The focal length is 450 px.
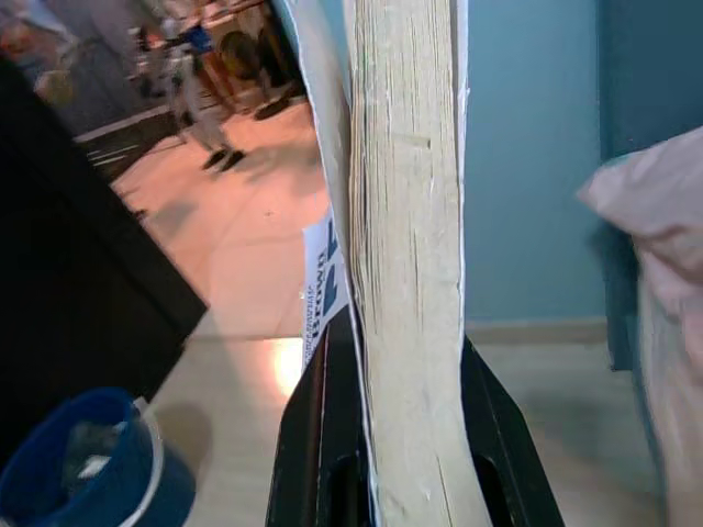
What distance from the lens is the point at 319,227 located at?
17.6 cm

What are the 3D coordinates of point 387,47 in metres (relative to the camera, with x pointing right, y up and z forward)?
(0.006, 0.039, 0.082)

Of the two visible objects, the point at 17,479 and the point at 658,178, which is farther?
the point at 17,479

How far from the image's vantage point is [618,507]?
789mm

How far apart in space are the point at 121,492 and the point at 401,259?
1.006m

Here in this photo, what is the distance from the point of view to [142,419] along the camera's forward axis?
944mm

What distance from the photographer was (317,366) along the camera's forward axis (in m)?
0.079

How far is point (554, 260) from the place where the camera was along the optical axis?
2.830 feet

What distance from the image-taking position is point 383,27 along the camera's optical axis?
3.24 inches

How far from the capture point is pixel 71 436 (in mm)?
1018

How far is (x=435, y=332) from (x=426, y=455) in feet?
0.059

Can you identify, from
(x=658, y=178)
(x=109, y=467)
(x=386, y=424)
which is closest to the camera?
(x=386, y=424)

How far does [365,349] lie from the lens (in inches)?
2.72

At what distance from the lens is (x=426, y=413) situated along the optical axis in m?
0.066

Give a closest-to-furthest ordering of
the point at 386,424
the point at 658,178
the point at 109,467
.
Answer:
the point at 386,424
the point at 658,178
the point at 109,467

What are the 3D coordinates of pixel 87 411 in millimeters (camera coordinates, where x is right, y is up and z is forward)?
(-623, -364, 1036)

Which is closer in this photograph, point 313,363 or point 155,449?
point 313,363

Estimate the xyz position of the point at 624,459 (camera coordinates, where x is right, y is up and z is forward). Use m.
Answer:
(0.510, -0.382, 0.830)

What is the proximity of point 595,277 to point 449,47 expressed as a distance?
0.905m

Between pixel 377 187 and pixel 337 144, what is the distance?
1.5cm

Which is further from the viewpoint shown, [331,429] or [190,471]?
[190,471]

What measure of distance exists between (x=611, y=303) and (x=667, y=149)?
0.376 m
